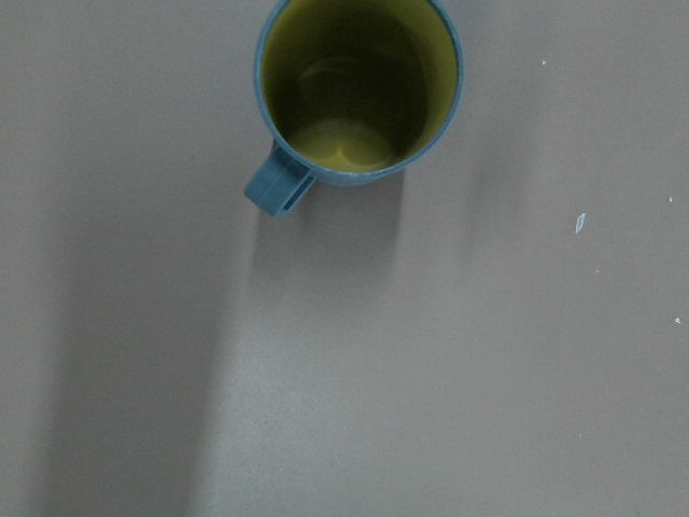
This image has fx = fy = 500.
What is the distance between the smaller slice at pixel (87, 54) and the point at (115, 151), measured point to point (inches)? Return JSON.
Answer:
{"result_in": null}
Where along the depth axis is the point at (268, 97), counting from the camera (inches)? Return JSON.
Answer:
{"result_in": 8.9}
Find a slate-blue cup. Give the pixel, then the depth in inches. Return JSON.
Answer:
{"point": [360, 92], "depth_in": 11.4}
